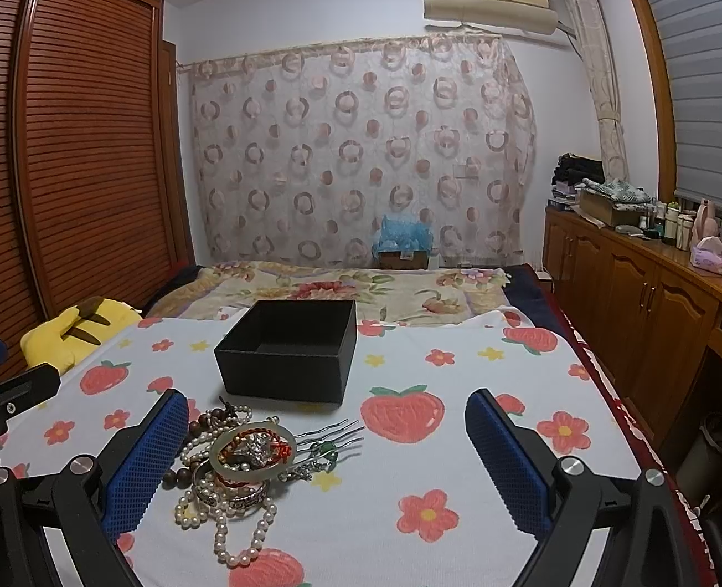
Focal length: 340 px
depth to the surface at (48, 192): 0.64 metres
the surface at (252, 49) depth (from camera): 1.82 metres
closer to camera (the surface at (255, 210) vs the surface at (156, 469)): The surface at (156, 469)
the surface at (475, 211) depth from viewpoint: 2.09 metres
